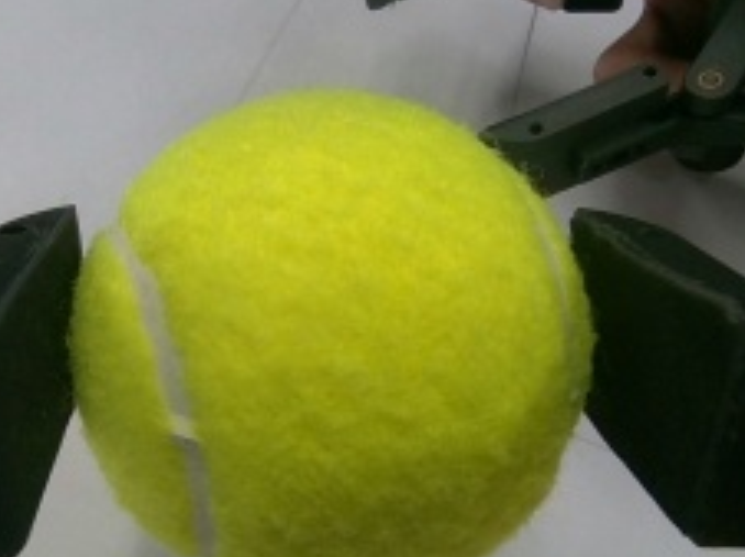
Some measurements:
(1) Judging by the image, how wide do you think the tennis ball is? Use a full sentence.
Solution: For the tennis ball, the width is 53 mm.
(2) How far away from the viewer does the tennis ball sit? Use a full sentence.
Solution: The tennis ball has a depth from the camera of 62 mm.
